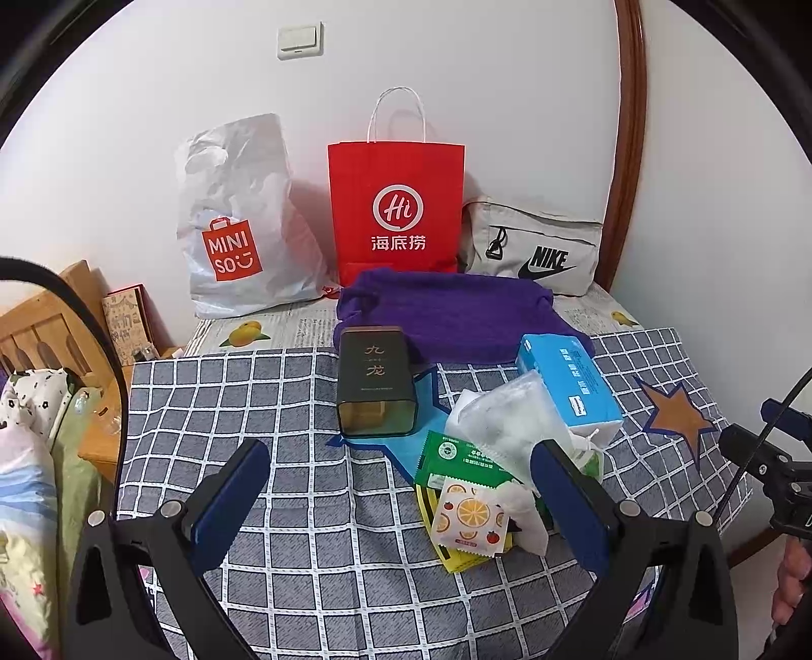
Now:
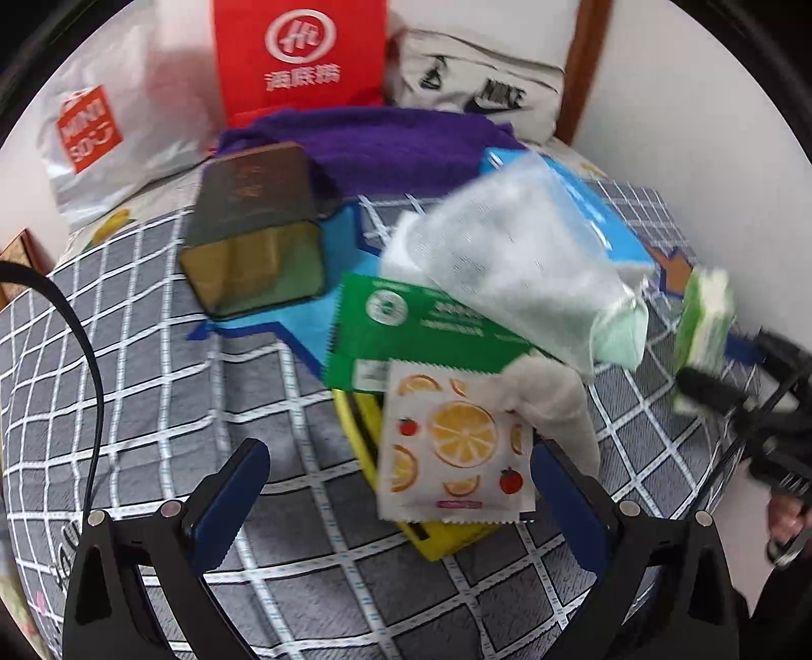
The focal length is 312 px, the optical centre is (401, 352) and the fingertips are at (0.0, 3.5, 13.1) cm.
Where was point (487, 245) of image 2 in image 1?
[501, 422]
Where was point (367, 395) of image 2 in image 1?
[432, 490]
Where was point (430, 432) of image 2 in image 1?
[457, 509]
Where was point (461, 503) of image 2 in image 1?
[467, 542]
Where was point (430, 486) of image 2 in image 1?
[453, 532]
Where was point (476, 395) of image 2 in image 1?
[482, 496]
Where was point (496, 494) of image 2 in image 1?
[484, 542]
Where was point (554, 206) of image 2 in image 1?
[541, 401]
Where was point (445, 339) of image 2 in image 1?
[473, 469]
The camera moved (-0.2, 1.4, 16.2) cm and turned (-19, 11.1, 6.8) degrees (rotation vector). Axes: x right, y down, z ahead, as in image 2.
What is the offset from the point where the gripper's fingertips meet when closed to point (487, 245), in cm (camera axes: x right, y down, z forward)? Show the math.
Match in image 1: (501, 422)
Lens distortion: too large to triangulate
Estimated depth ≈ 13.7 cm
Right of the camera ≈ 4.1 cm
Down from the camera ≈ -5.0 cm
From the fingertips = (right, down, depth) - fingertips = (4.1, -5.0, 13.7) - (0.0, 3.5, 13.1) = (4.1, -8.5, 0.6) cm
Between the fingers? no
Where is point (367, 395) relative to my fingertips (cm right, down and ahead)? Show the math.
Match in image 1: (432, 490)
Lens distortion: too large to triangulate
Estimated depth ≈ 13.4 cm
Right of the camera = (x - centre x) · depth / focal length = (367 - 401) · 13.4 / 312 = -1.5 cm
Down from the camera = (y - centre y) · depth / focal length = (395 - 352) · 13.4 / 312 = 1.8 cm
From the fingertips = (right, down, depth) - fingertips = (-1.5, 1.8, 13.4) - (0.0, 3.5, 13.1) = (-1.5, -1.7, 0.3) cm
Between the fingers? maybe
